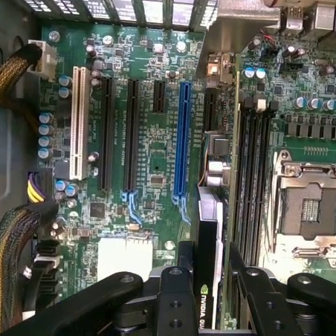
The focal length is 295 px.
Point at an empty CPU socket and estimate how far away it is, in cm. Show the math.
Pixel: (313, 206)
Edges: (306, 257), (314, 164)
Size in pixels = √((314 - 306)² + (257 - 164)²) = 93 px
Real size ≈ 8.2 cm
Distance from the camera = focal length × real size / size in pixels = 295 × 8.2 / 93 = 26.0 cm
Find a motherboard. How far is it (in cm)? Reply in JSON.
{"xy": [150, 128], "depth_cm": 23.9}
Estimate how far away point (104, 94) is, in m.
0.226
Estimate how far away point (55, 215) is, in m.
0.190
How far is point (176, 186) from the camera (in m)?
0.241
